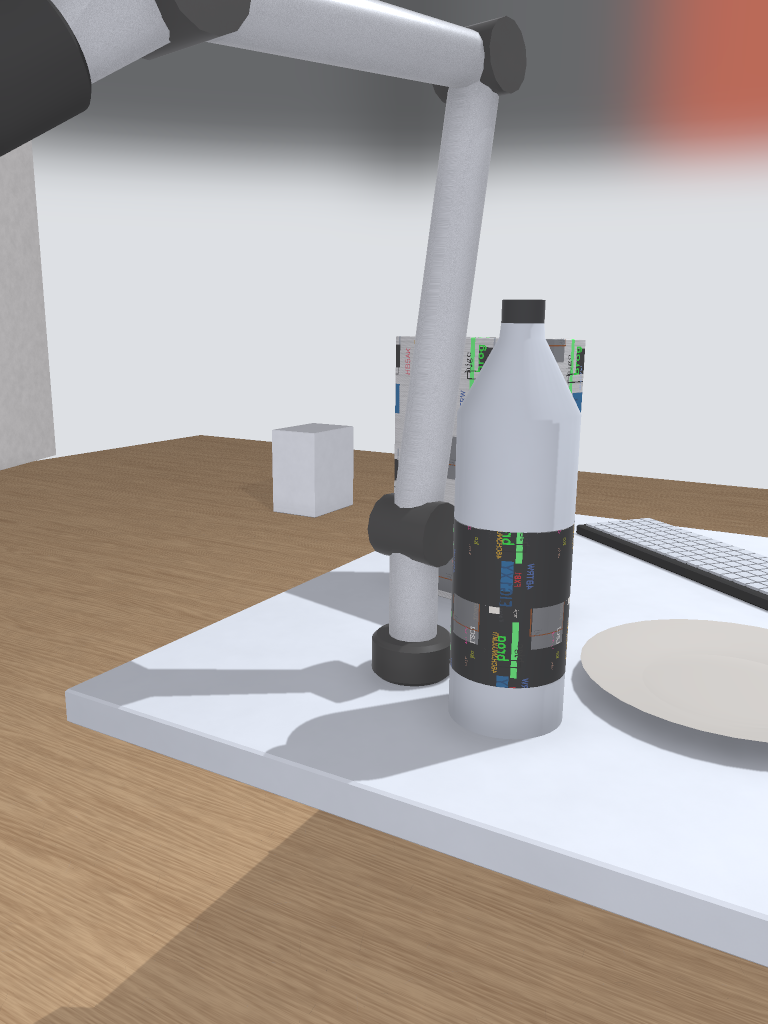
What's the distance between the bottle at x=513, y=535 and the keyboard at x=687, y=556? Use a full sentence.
The bottle at x=513, y=535 and the keyboard at x=687, y=556 are 54.6 cm apart.
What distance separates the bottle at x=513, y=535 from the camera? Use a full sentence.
Measured from the camera, the bottle at x=513, y=535 is 56.5 cm away.
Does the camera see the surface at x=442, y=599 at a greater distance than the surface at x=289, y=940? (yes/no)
no
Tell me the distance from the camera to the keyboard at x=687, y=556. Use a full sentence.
As far as I can tell, the keyboard at x=687, y=556 is 102.6 cm from the camera.
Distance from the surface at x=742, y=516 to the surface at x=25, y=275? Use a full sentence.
The distance separating the surface at x=25, y=275 and the surface at x=742, y=516 is roughly 470.1 cm.
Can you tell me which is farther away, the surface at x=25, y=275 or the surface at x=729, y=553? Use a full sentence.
Of the surface at x=25, y=275 and the surface at x=729, y=553, the one with the larger depth is the surface at x=25, y=275.
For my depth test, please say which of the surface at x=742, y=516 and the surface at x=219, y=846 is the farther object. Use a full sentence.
For the surface at x=742, y=516 versus the surface at x=219, y=846, the deeper object is the surface at x=742, y=516.
